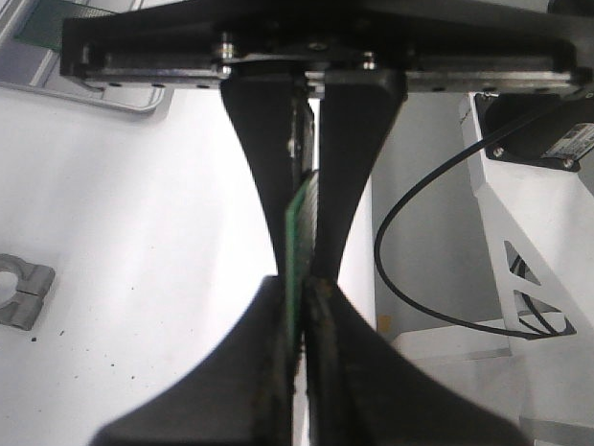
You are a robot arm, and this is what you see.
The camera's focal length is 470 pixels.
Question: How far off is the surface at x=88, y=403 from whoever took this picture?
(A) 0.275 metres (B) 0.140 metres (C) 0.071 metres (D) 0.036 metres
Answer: (A)

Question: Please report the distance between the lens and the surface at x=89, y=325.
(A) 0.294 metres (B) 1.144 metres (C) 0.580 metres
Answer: (A)

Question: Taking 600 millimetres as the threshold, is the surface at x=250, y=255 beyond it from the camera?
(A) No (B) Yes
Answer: (A)

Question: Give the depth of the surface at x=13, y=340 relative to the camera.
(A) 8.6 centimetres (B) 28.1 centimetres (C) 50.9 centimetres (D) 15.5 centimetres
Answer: (B)

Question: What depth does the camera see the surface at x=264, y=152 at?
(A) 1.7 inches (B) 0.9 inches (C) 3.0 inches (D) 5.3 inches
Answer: (D)

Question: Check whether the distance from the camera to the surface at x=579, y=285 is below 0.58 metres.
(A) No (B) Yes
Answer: (B)

